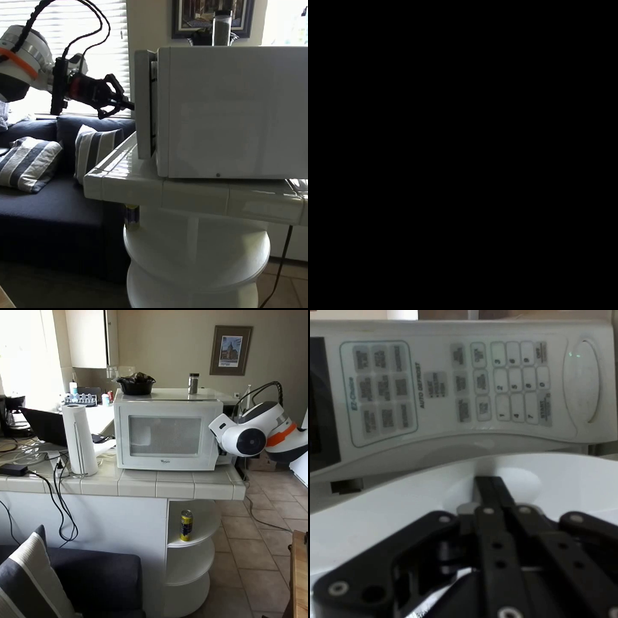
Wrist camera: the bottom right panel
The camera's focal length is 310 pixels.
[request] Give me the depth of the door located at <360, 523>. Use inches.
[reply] The camera is 6.3 in from the door located at <360, 523>.
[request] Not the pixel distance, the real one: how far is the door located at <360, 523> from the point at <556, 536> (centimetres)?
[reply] Looks like 10.1 cm.
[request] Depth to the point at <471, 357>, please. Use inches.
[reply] Estimated at 8.8 in.
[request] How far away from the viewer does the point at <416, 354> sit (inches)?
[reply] Looks like 8.2 in.
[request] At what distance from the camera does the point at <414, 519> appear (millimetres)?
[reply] It's roughly 169 mm from the lens.
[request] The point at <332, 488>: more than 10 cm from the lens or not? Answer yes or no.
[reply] yes
